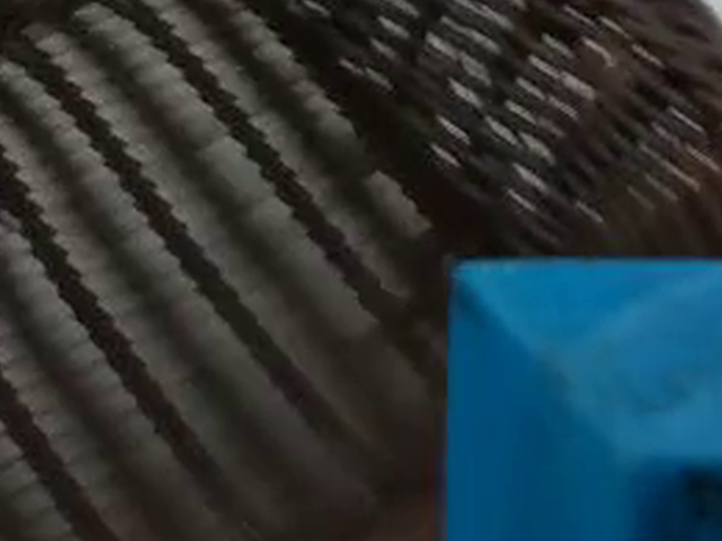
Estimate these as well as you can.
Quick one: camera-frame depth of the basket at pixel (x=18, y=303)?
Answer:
Roughly 0.464 meters
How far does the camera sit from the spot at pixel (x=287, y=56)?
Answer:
Roughly 0.508 meters
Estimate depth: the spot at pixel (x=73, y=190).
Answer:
Roughly 0.484 meters
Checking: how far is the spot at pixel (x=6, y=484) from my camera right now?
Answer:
Roughly 0.438 meters
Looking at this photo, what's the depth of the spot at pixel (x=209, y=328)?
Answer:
Roughly 0.465 meters
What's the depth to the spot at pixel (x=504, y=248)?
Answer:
Roughly 0.482 meters
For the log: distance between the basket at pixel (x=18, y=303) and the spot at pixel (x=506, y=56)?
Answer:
Roughly 0.150 meters
